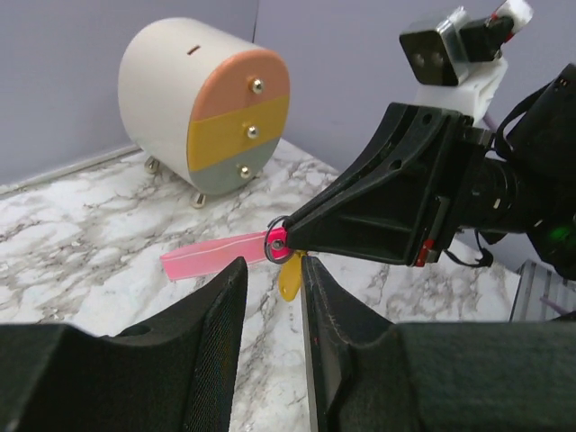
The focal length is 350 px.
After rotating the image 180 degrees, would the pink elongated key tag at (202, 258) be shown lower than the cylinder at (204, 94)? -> no
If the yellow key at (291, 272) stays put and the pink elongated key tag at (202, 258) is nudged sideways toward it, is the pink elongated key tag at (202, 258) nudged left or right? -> right
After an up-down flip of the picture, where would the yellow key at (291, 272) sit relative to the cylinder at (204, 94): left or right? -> right
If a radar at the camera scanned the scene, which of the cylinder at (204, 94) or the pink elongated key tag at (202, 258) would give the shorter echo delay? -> the pink elongated key tag
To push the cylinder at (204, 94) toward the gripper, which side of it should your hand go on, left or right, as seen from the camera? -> left
